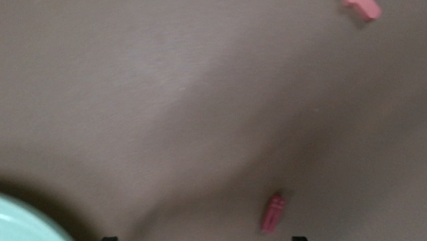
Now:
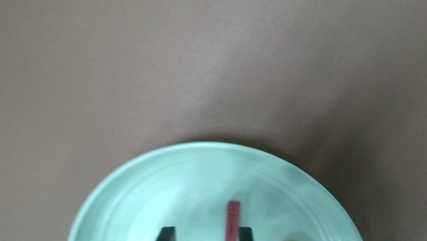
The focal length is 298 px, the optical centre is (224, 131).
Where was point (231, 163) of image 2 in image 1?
[1, 209]
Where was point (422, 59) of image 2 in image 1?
[195, 155]
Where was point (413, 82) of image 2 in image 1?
[185, 172]
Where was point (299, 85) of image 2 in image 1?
[88, 151]
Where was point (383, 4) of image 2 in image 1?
[171, 100]
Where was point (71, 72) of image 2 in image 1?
out of view
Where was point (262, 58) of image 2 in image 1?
[58, 119]
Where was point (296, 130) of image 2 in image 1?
[79, 189]
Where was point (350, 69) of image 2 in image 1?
[134, 148]
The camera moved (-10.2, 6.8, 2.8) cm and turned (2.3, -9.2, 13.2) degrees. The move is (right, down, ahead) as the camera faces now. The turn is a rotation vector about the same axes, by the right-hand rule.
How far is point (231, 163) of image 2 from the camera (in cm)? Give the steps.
Match in image 1: (1, 209)
Lens distortion: small
Without the rotation = (1, 209) rotated by (-2.3, 9.2, -13.2) degrees = (88, 254)
Shift in x = 88 - 231 = -143 px
Pixels from centre = 88 - 224 = -136 px
Depth = (focal length * move right - pixels from centre * move ahead) / shift = (298 * (-10.2) - (-136) * 2.8) / (-143) = (-3039.6 - (-380.8)) / (-143) = -2658.8 / (-143) = 18.6 cm
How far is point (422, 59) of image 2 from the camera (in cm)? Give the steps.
Match in image 1: (195, 155)
Lens distortion: small
Without the rotation = (195, 155) rotated by (-2.3, 9.2, -13.2) degrees = (250, 167)
Shift in x = 250 - 422 = -172 px
Pixels from centre = 250 - 224 = 26 px
Depth = (focal length * move right - pixels from centre * move ahead) / shift = (298 * (-10.2) - 26 * 2.8) / (-172) = (-3039.6 - 72.8) / (-172) = -3112.4 / (-172) = 18.1 cm
